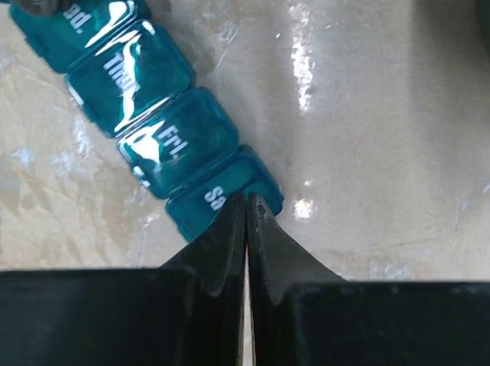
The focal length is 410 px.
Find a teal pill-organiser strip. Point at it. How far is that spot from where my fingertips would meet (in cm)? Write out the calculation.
Where the fingertips would meet: pixel (246, 201), depth ≈ 14.9 cm
Teal pill-organiser strip: pixel (130, 77), depth ≈ 14.1 cm
Forward = object depth - fingertip depth = 14.1 - 14.9 = -0.8 cm
Right of the fingertips ≈ -4.0 cm
Down from the fingertips ≈ -4.4 cm
Straight-line distance = √(forward² + right² + down²) = √((-0.8)² + (-4.0)² + (-4.4)²) = 6.0 cm
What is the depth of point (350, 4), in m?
0.156
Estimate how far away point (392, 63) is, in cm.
16.2
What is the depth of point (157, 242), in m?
0.183
